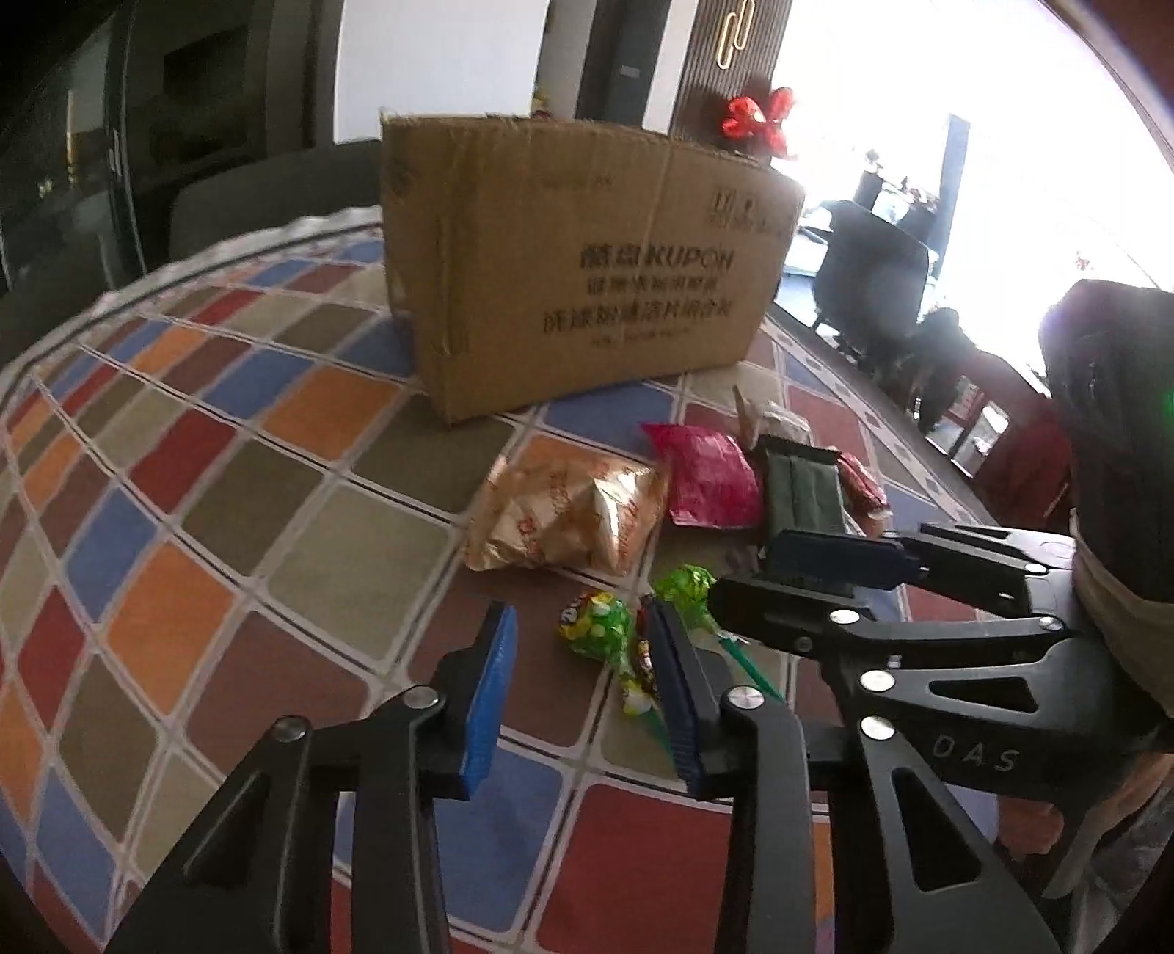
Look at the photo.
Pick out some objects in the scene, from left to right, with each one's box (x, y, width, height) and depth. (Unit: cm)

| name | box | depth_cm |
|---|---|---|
| cardboard box | [382, 117, 421, 305] | 17.5 |
| gold snack package | [466, 456, 202, 121] | 16.1 |
| green wrapped lollipop | [559, 591, 93, 124] | 15.1 |
| red snack package | [641, 423, 121, 105] | 19.9 |
| dark green snack package | [756, 434, 90, 105] | 20.4 |
| black office chair | [813, 201, 117, 170] | 103.0 |
| red snack package | [838, 451, 51, 68] | 22.8 |

